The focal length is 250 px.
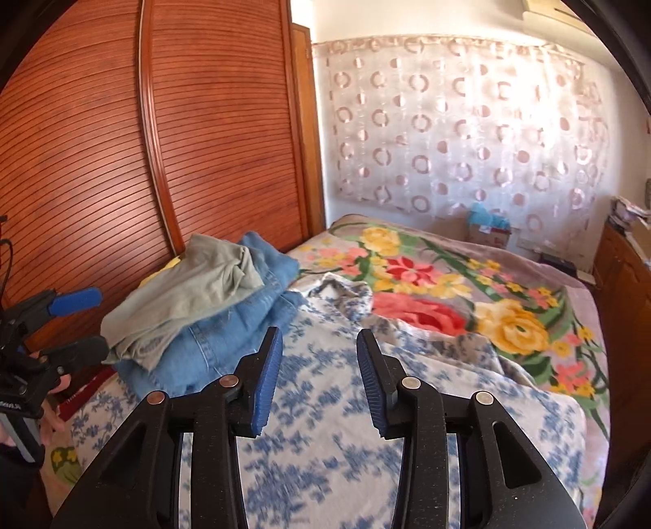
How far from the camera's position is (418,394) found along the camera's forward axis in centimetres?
7.0

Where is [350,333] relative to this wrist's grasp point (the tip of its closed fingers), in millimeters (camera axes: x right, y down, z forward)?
(49, 64, 256)

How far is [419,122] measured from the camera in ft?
4.887

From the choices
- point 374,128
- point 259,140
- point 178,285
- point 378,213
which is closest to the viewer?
point 178,285

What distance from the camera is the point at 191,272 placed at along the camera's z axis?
301 millimetres

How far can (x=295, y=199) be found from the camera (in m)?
1.235

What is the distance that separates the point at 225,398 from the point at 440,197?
6.475 ft

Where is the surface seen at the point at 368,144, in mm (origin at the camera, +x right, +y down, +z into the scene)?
(404, -1010, 1817)

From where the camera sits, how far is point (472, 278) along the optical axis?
2.954 feet

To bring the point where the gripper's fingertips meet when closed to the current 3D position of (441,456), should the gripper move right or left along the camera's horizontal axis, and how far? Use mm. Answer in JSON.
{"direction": "right", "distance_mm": 29}

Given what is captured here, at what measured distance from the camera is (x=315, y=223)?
4.837 feet

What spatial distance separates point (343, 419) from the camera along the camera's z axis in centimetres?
26.4

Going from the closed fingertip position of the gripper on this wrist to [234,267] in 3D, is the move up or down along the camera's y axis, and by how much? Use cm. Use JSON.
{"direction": "up", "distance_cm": 3.9}

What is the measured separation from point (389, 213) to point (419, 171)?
0.452 meters

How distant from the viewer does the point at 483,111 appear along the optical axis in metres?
1.174

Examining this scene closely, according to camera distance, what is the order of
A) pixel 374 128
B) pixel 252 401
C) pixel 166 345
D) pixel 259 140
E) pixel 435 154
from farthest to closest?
1. pixel 374 128
2. pixel 435 154
3. pixel 259 140
4. pixel 166 345
5. pixel 252 401

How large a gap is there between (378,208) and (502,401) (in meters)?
1.973

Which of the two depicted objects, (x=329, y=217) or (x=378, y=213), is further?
(x=329, y=217)

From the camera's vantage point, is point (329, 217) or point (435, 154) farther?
point (329, 217)

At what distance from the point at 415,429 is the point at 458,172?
6.304 feet

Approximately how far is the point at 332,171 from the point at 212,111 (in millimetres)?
1543

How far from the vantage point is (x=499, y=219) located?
4.640 feet

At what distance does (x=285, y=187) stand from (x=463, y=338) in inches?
38.79

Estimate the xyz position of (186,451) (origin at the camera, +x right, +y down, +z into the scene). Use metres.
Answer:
(-0.164, 0.224, 0.217)

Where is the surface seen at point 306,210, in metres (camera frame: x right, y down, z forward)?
(-0.065, -0.322, 1.325)

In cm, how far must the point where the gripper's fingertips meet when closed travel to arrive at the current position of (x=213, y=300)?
18.8

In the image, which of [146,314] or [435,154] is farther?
[435,154]
